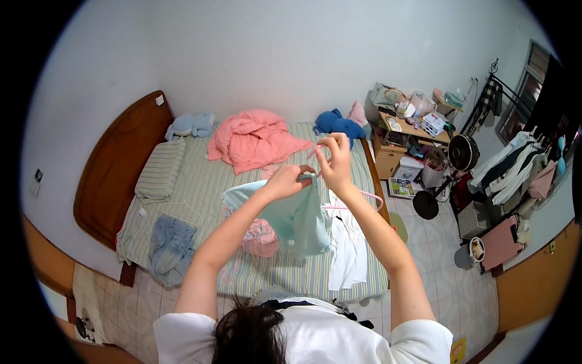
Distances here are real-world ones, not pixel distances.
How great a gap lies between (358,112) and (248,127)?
102.1cm

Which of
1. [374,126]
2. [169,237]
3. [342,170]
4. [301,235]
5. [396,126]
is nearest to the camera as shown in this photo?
[342,170]

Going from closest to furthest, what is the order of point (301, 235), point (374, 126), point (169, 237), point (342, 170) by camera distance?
1. point (342, 170)
2. point (301, 235)
3. point (169, 237)
4. point (374, 126)

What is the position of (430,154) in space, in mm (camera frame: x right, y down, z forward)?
(1373, -295, 1688)

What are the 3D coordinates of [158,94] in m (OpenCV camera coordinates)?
(-1.481, -0.890, 1.313)

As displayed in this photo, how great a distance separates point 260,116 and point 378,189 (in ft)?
3.705

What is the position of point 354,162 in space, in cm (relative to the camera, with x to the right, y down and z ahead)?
(42.6, -16.2, 154.3)

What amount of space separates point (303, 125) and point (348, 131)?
1.502 feet

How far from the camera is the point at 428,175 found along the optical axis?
1582 mm

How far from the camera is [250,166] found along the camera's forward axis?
138.6cm

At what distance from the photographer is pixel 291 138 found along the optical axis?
1588 mm

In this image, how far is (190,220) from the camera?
1.112m

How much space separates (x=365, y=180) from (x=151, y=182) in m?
1.850

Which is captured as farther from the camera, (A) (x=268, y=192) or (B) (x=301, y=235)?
(B) (x=301, y=235)

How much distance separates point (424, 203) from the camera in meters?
1.716

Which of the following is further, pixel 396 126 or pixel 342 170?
pixel 396 126

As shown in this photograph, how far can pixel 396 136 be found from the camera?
1.574 metres

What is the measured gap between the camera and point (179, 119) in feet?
5.205

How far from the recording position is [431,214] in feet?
5.506

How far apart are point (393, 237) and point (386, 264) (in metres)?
0.060

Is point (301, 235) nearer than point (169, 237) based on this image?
Yes

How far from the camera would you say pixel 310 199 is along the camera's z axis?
471 mm

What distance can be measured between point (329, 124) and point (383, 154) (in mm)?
574
